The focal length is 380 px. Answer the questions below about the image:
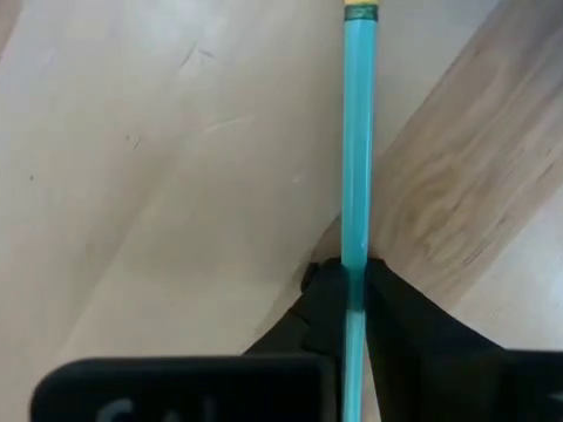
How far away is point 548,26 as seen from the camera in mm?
84

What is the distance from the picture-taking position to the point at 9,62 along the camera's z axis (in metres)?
0.095

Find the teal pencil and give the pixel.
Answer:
(354,140)

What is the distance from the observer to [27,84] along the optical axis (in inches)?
3.79

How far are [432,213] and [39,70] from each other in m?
0.104

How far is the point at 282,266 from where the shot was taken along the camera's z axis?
4.26 inches

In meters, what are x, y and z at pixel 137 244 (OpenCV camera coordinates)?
(-0.039, 0.009, 0.108)

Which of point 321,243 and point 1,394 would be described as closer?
point 321,243

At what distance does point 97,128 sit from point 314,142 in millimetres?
54

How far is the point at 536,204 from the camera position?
0.098 meters

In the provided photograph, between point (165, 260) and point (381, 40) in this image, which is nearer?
point (381, 40)

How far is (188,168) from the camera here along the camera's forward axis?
10.0 centimetres

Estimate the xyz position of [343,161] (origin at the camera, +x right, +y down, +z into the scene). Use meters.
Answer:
(0.016, -0.013, 0.097)

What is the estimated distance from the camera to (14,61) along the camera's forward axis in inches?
3.73

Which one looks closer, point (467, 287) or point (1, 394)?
point (467, 287)

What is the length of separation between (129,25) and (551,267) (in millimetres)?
129

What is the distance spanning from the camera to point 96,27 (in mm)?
91

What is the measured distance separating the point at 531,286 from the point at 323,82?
85 mm
